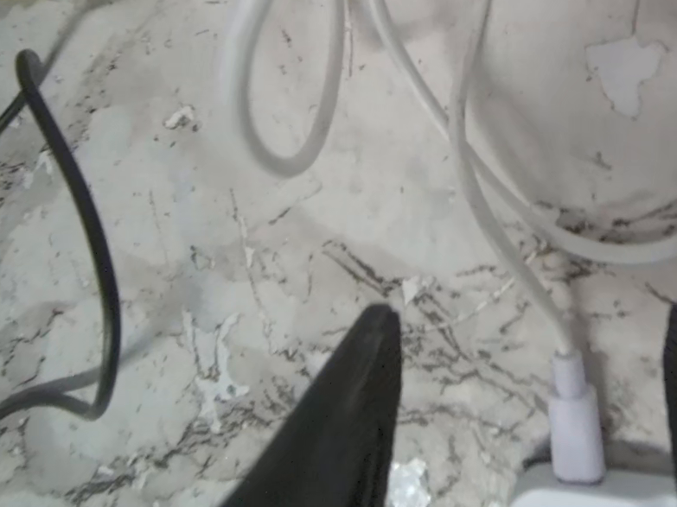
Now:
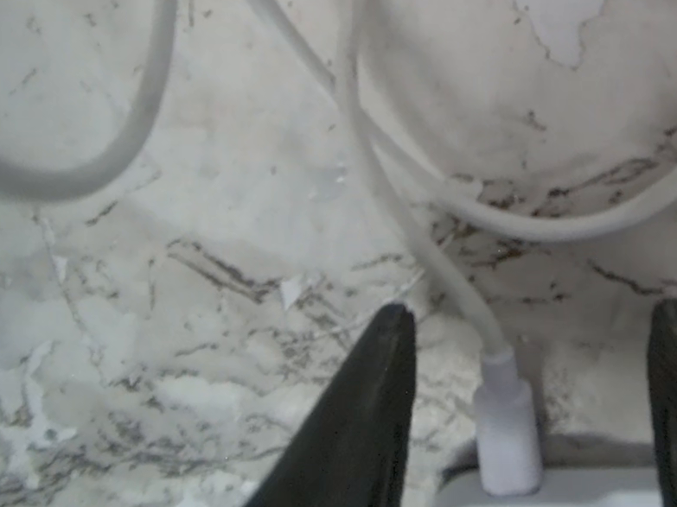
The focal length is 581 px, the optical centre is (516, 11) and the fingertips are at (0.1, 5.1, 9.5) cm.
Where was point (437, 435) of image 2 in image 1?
[519, 427]
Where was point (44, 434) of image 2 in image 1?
[226, 389]
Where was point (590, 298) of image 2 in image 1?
[647, 317]
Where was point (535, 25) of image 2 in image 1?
[603, 82]
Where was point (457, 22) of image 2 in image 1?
[542, 79]
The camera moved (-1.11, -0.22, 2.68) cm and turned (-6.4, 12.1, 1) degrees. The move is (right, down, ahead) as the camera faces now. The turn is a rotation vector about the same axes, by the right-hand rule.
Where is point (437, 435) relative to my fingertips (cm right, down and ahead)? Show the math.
Match in image 1: (519, 427)
Lens distortion: small
With the camera's turn undone = (519, 427) rotated by (6.4, -12.1, -1) degrees = (405, 343)
Parallax in y = 343 − 435 = -92 px
Pixels from centre = 343 − 11 = 332 px
Depth = (focal length × move down − pixels from centre × move ahead) / parallax = (581 × (-0.22) − 332 × 2.68) / (-92) = (-127.82 − 889.76) / (-92) = -1017.58 / (-92) = 11.1 cm
Right of the camera ≈ -1.5 cm
Down from the camera ≈ 7.6 cm
From the fingertips = (right, down, depth) − fingertips = (-1.5, 7.6, 11.1) − (0.1, 5.1, 9.5) = (-1.6, 2.5, 1.6) cm
Between the fingers? no
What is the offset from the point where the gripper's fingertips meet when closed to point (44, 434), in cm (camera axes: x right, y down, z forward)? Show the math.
Match in image 1: (226, 389)
Lens distortion: small
With the camera's turn undone = (226, 389) rotated by (6.4, -12.1, -1) degrees = (87, 352)
Parallax in y = 352 − 434 = -82 px
Pixels from centre = 352 − 11 = 341 px
Depth = (focal length × move down − pixels from centre × move ahead) / parallax = (581 × (-0.22) − 341 × 2.68) / (-82) = (-127.82 − 913.88) / (-82) = -1041.7 / (-82) = 12.7 cm
Right of the camera ≈ -10.4 cm
Down from the camera ≈ 8.7 cm
From the fingertips = (right, down, depth) − fingertips = (-10.4, 8.7, 12.7) − (0.1, 5.1, 9.5) = (-10.5, 3.6, 3.2) cm
Between the fingers? no
